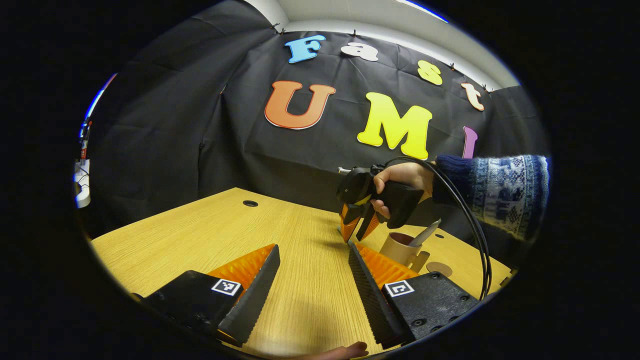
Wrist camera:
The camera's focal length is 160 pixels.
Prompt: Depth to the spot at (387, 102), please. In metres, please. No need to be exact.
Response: About 0.59 metres from the camera.

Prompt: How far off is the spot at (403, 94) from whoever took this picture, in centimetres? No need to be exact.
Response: 57 centimetres.

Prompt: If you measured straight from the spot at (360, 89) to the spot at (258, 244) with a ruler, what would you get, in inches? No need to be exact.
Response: That's roughly 30 inches.

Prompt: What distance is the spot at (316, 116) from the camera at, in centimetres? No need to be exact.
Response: Close to 61 centimetres.

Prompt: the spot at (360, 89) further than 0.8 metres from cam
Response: No

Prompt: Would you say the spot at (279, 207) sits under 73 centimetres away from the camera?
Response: Yes

